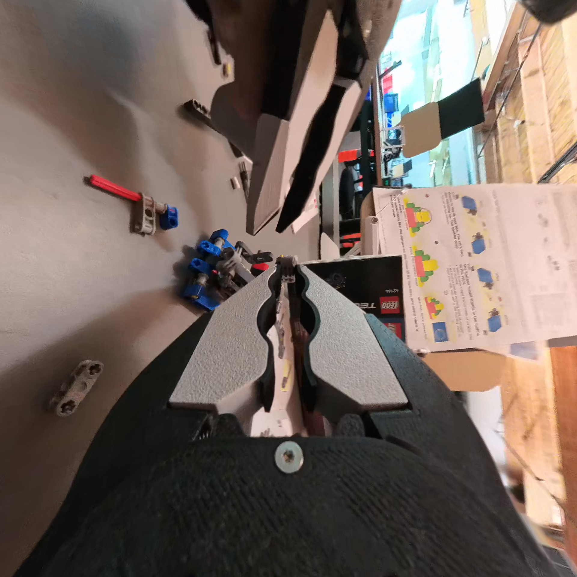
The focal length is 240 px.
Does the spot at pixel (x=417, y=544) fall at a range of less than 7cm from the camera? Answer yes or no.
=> Yes
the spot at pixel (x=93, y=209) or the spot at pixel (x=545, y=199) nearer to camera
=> The spot at pixel (x=93, y=209), I think.
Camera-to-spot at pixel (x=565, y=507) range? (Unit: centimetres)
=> Around 371.0cm.
